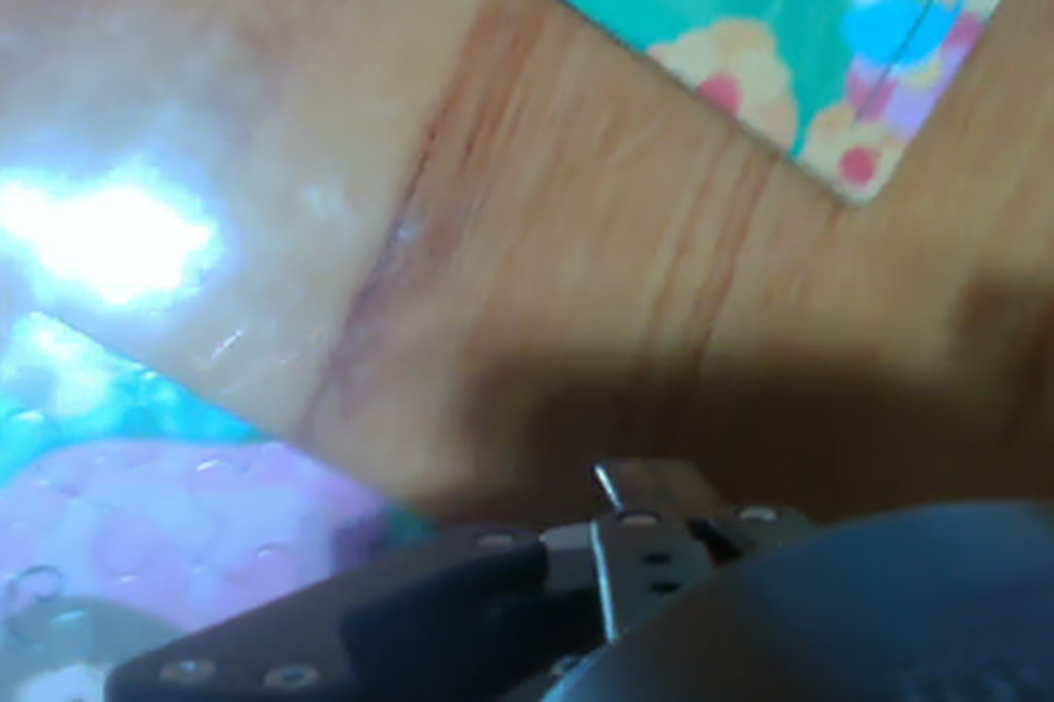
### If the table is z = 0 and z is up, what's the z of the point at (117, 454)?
about 0.0 cm

